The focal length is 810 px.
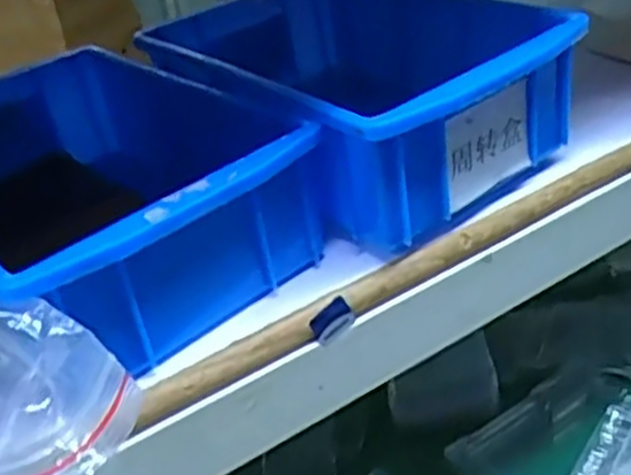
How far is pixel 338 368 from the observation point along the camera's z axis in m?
0.34

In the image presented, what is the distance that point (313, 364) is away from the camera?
331 millimetres

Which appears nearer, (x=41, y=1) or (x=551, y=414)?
(x=551, y=414)

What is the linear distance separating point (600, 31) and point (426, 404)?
27.3 cm

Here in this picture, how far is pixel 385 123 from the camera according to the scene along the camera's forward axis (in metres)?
0.29

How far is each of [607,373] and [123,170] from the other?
1.126ft

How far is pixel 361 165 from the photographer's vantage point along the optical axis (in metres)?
0.31

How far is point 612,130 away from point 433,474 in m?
0.26

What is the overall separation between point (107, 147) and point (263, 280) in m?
0.17

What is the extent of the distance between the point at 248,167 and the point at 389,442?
1.093ft

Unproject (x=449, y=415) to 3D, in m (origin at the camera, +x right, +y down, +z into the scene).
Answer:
(0.094, 0.125, 0.564)

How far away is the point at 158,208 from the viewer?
273 mm

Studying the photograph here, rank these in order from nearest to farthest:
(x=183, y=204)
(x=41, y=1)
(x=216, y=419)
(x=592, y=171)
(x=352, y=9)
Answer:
(x=183, y=204) < (x=216, y=419) < (x=592, y=171) < (x=352, y=9) < (x=41, y=1)

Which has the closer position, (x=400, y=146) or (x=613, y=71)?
(x=400, y=146)

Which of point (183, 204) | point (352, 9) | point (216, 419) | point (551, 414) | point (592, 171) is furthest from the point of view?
point (551, 414)

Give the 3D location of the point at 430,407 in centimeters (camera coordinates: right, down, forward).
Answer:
(8.0, 11.9, 56.3)

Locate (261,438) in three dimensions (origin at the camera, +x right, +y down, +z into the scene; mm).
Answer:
(-22, 82, 332)

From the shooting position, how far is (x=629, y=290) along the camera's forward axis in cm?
64.0

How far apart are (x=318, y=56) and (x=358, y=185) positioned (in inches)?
7.77

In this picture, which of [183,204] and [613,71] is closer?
[183,204]

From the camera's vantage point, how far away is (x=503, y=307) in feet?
1.24

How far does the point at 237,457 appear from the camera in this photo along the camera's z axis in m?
0.33

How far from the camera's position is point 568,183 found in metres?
0.37
